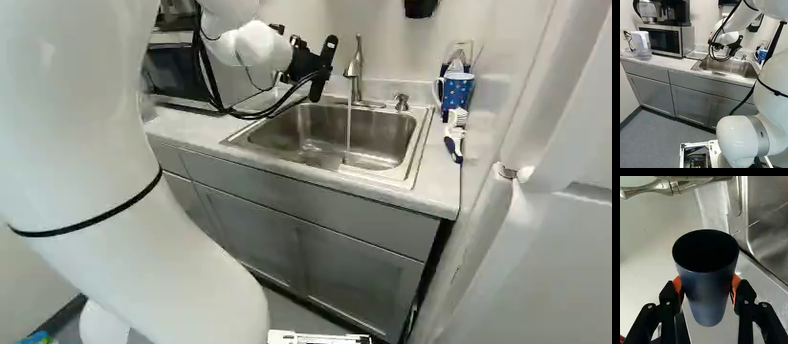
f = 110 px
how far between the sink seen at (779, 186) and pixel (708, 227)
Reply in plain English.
Measured point to point, the sink seen at (779, 186) and pixel (708, 227) are 0.248 m apart.
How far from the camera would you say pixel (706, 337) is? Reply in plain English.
The distance between the lens and pixel (706, 337) is 0.414 m.
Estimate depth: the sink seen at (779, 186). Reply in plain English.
The sink seen at (779, 186) sits 0.277 m from the camera.
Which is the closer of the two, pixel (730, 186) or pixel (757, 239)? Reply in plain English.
In the depth comparison of pixel (730, 186) and pixel (757, 239), the closer one is pixel (730, 186).
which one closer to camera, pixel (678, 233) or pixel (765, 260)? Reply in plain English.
Of pixel (765, 260) and pixel (678, 233), the one nearer the lens is pixel (765, 260).
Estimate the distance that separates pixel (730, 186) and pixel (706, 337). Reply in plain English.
The real-world distance between pixel (730, 186) and pixel (706, 337) is approximately 0.525 m.
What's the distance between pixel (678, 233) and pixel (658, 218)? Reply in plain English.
The distance from pixel (678, 233) to pixel (658, 218) is 0.084 m.
